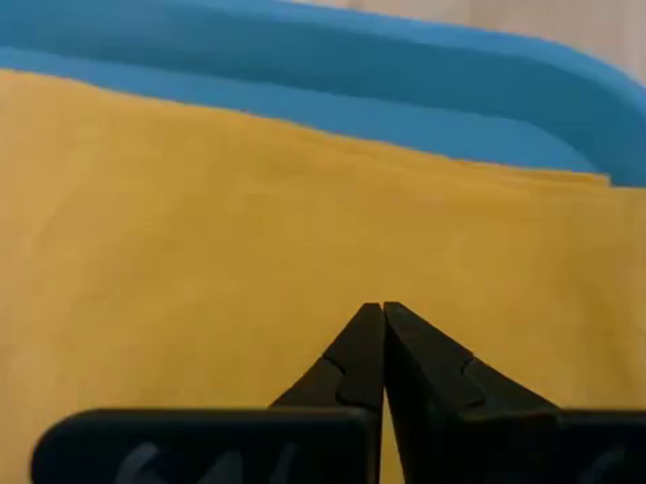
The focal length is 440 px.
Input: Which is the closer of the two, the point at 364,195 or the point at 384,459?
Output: point at 384,459
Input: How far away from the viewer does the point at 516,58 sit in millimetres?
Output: 147
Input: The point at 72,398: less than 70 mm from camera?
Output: No.
